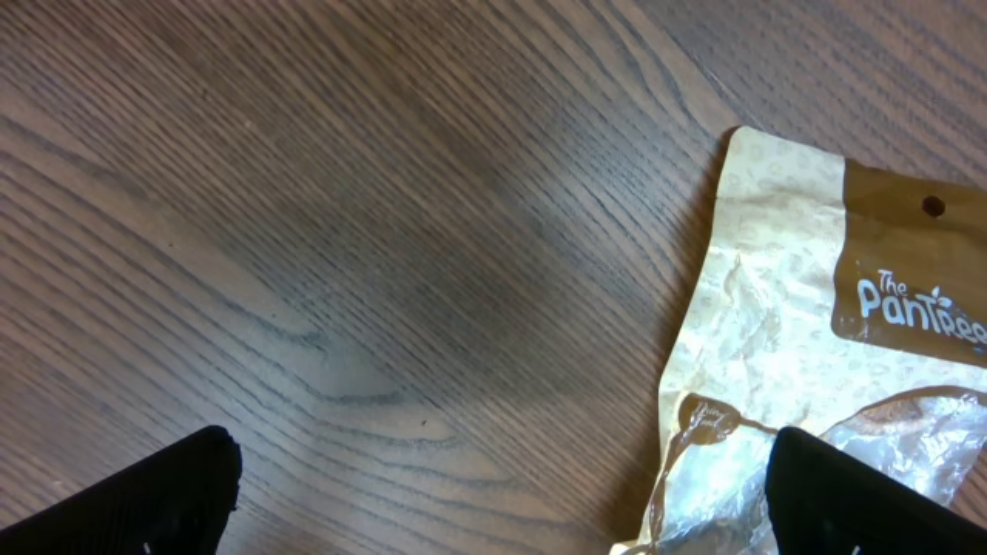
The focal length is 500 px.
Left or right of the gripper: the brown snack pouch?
right
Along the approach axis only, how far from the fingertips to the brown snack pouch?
9.6 cm
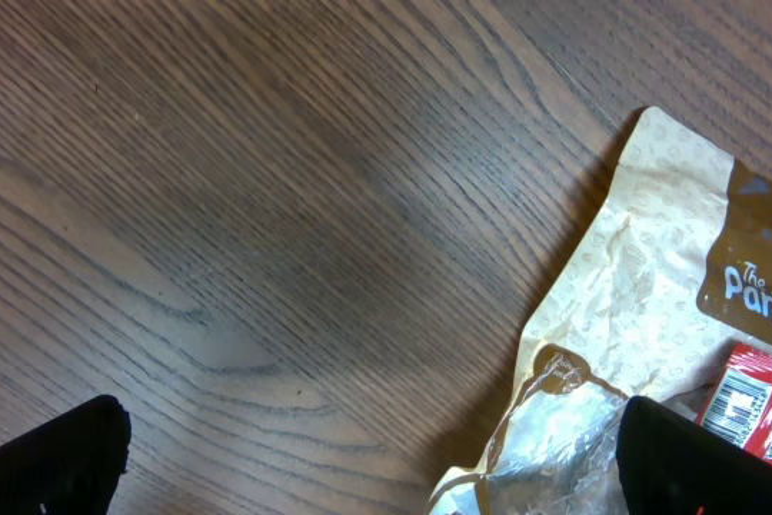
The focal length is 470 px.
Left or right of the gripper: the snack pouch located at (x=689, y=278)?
right
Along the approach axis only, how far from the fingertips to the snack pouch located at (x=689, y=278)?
7.7 cm
